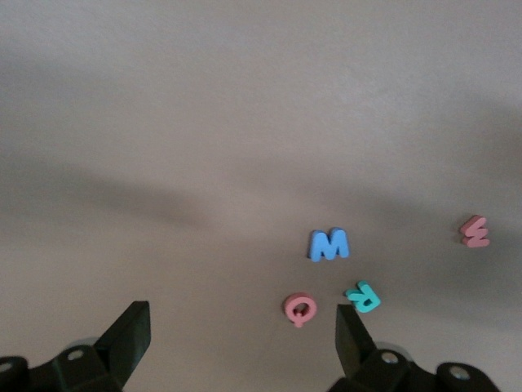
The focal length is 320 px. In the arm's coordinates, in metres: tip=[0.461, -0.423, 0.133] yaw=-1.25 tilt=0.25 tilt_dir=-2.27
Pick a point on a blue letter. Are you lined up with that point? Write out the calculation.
Blue letter: pixel (325, 247)
Where the gripper would land: (232, 221)
Gap right in the image ~ 0.088 m
Gap up in the image ~ -0.029 m
Image right, in the arm's axes = (cos(yaw), sin(yaw)) = (cos(-1.25), sin(-1.25)) = (0.315, -0.949)
Image up, in the arm's axes = (-sin(yaw), cos(yaw)) = (0.949, 0.315)
Move = gap right * image right + gap up * image up = 0.088 * (0.315, -0.949) + (-0.029) * (0.949, 0.315) = (0.000, -0.093) m
Goal = tip + move = (0.461, -0.423) + (0.000, -0.093) = (0.461, -0.516) m
Length of the move = sqrt(0.000**2 + (-0.093)**2) = 0.093 m
Lined up (within 0.02 m)? 0.093 >= 0.02, so no
